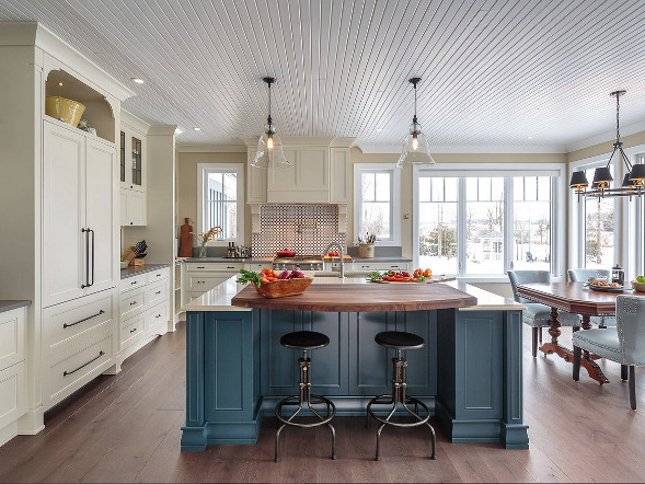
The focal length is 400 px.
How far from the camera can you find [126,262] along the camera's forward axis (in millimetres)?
4802

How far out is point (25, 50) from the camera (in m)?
2.67

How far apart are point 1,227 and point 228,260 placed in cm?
328

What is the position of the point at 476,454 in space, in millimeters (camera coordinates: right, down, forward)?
(910, 1254, 2337)

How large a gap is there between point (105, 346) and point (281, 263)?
8.27ft

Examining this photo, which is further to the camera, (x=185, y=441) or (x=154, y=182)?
(x=154, y=182)

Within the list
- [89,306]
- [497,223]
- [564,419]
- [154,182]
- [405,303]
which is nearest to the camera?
[405,303]

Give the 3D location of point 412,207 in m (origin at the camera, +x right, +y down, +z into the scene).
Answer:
(1.44, -0.55, 6.35)

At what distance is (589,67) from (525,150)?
3.19m

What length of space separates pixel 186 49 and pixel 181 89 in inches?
35.6

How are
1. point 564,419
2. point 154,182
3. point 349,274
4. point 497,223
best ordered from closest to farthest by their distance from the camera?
1. point 564,419
2. point 349,274
3. point 154,182
4. point 497,223

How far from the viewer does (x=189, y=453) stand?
7.82 ft

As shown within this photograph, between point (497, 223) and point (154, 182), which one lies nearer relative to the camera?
point (154, 182)

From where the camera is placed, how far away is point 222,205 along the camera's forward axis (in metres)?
6.41

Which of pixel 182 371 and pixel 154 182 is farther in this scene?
pixel 154 182

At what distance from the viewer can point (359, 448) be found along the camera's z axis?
2.43 meters

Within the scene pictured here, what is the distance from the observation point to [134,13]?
2530 millimetres

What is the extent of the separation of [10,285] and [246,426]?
181cm

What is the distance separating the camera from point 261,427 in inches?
107

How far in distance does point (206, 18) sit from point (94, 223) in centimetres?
188

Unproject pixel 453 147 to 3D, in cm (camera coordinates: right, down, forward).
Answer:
(209, -150, 631)

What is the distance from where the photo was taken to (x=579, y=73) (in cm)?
343

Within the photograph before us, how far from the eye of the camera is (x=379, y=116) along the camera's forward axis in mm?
4734
